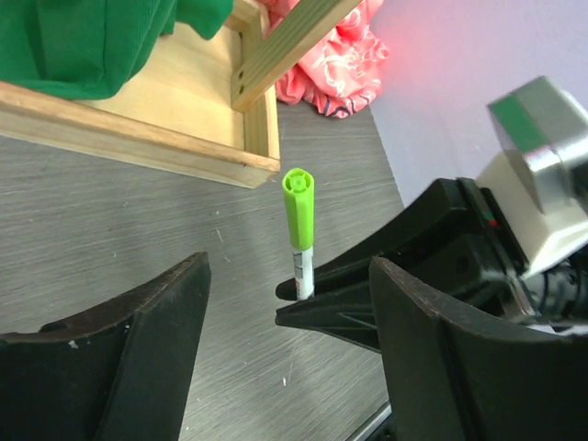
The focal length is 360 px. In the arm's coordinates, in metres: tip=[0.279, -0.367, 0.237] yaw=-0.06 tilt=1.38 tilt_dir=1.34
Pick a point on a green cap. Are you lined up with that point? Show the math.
Green cap: at (297, 183)
Spot straight below the gripper: (122, 322)
Gap right in the picture ≈ -0.012 m, ignoring height (the point only appears right of the landing spot because of the viewpoint)
Gap up in the picture ≈ 0.024 m
Picture right, in the arm's axes = (cos(yaw), sin(yaw)) = (cos(-0.06), sin(-0.06)) = (0.998, -0.060)
Picture up, in the arm's axes = (-sin(yaw), cos(yaw)) = (0.060, 0.998)
Move = gap right · picture right + gap up · picture up = -0.012 · (0.998, -0.060) + 0.024 · (0.060, 0.998) = (-0.011, 0.025) m
Goal = tip + move = (0.279, -0.367) + (-0.011, 0.025) = (0.268, -0.342) m
Length of the move = √((-0.011)² + 0.025²) = 0.027 m
Lined up (within 0.02 m)? 0.027 ≥ 0.02, so no
